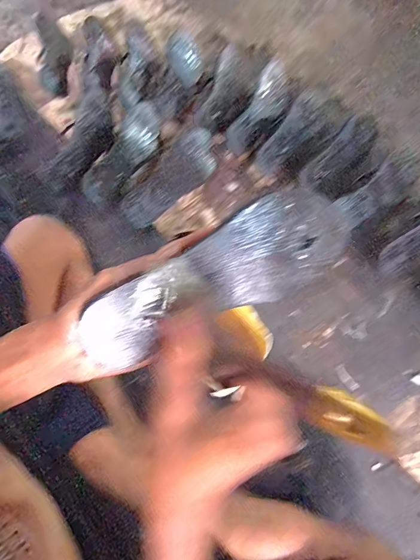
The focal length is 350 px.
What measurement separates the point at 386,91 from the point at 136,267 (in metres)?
0.939

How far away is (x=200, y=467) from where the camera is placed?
238 millimetres

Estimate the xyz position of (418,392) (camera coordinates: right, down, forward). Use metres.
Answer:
(0.339, 0.183, 0.573)

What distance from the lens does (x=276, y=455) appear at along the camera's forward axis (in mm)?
240

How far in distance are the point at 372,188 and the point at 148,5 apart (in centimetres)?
77.7

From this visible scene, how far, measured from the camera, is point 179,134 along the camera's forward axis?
77.1 centimetres

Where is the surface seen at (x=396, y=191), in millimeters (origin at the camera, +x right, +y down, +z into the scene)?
(370, -175, 698)

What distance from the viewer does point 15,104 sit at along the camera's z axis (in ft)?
2.616

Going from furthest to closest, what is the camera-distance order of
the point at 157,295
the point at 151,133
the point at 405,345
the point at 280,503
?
the point at 151,133, the point at 405,345, the point at 280,503, the point at 157,295

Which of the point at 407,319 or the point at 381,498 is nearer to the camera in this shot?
the point at 381,498

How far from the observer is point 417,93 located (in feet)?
2.895

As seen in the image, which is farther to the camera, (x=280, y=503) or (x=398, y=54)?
(x=398, y=54)

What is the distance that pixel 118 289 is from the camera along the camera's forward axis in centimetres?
27.1

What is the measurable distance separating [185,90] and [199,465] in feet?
2.648

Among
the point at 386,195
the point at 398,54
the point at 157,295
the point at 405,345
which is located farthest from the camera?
the point at 398,54

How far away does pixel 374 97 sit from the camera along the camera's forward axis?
908mm

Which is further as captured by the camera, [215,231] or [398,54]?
[398,54]

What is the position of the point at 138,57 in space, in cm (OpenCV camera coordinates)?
(-16.9, -52.6, 83.3)

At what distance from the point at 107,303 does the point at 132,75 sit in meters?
0.744

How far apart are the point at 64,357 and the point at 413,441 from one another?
1.770 feet

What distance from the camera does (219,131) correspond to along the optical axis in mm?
772

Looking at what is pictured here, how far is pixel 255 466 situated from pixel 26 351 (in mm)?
197

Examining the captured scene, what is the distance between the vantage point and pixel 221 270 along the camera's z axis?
293 millimetres
